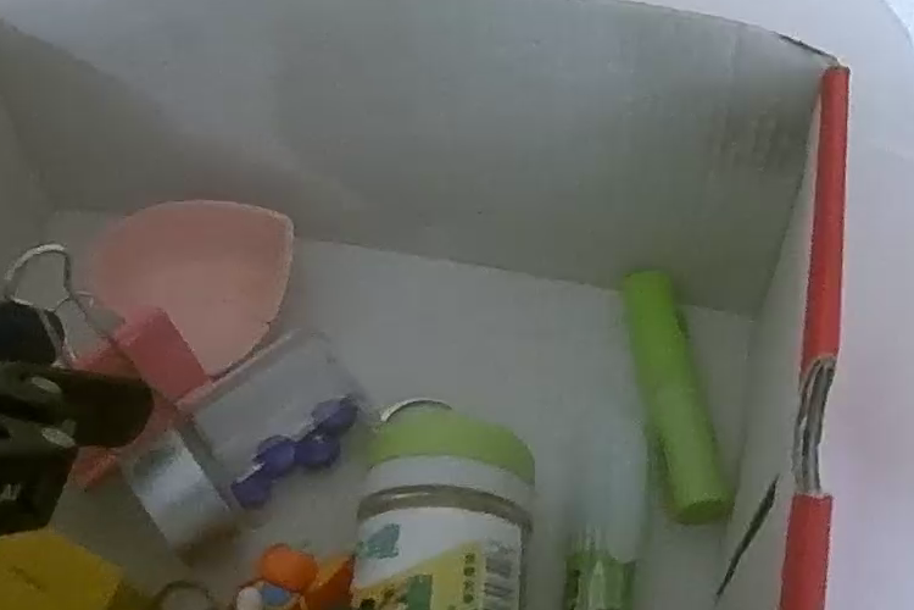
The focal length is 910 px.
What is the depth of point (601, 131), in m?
0.24
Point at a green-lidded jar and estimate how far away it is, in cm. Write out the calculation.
Pixel: (451, 486)
Endpoints: (355, 572), (523, 583)
Span in the image = √((523 − 355)² + (583 − 572)²) = 168 px
Real span ≈ 4.0 cm
Depth = focal length × real span / span in the image = 910 × 4.0 / 168 = 21.7 cm
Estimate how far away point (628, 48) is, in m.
0.22
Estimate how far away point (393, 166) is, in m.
0.27
